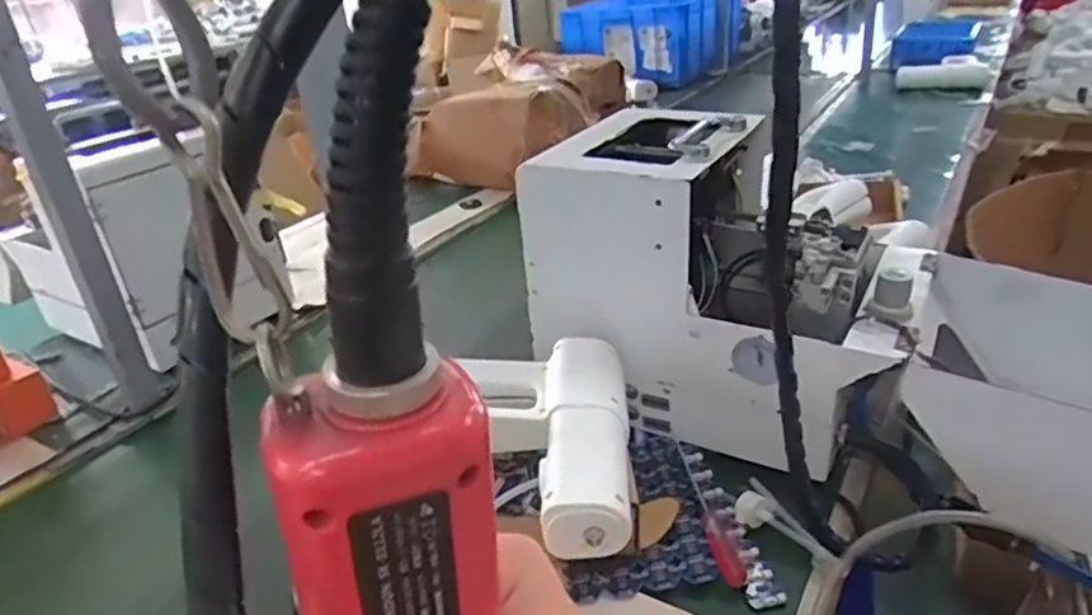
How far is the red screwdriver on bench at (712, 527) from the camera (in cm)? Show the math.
Endpoints: (677, 442), (742, 588)
Real size ≈ 13.5 cm
Size in the image = √((742 − 677)² + (588 − 442)²) = 160 px
Focal length ≈ 720 px
Depth = focal length × real size ÷ size in the image = 720 × 13.5 ÷ 160 = 60.8 cm
